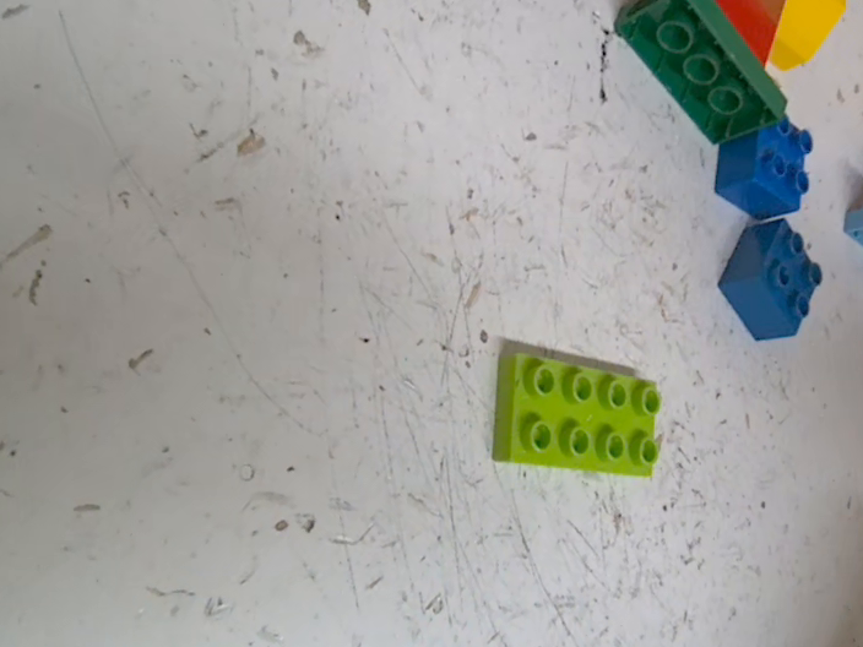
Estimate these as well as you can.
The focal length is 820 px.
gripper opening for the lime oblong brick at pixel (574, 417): 3.1 cm
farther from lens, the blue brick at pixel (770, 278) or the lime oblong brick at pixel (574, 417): The blue brick
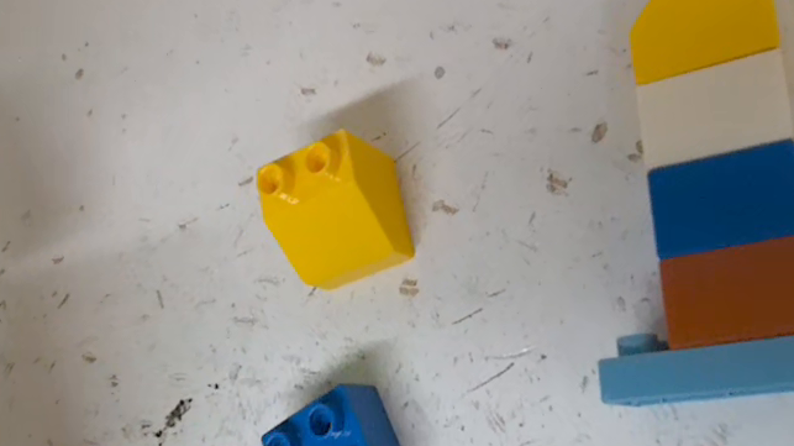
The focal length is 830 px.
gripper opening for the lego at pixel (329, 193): 3.9 cm
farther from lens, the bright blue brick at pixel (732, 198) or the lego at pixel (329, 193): The lego
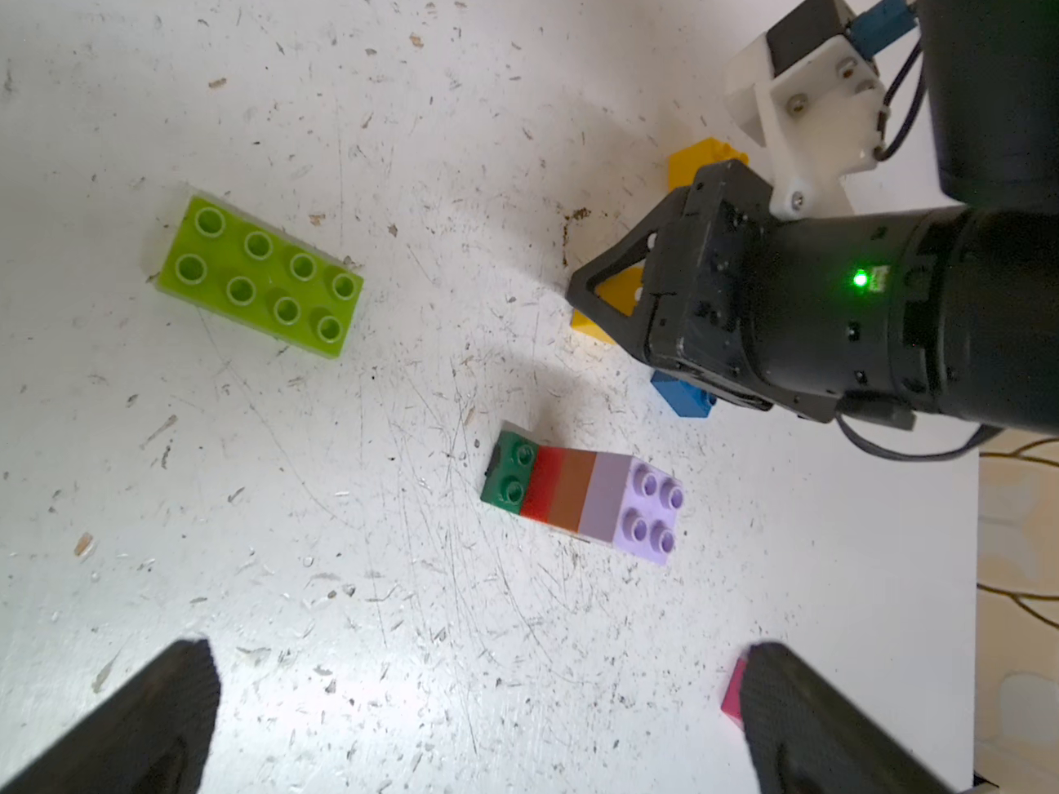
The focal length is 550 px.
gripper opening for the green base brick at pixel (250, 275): 3.2 cm
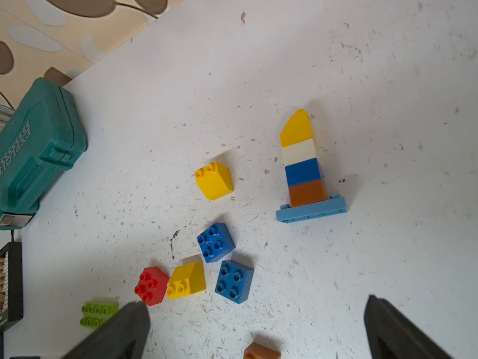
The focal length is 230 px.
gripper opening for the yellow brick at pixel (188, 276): 4.2 cm
